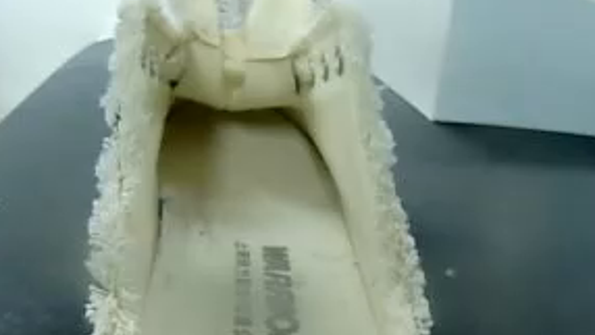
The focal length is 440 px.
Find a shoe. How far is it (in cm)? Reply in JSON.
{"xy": [119, 294], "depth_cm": 8.8}
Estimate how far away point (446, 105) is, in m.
0.340
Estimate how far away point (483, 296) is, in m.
0.172
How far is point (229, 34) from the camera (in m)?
0.166
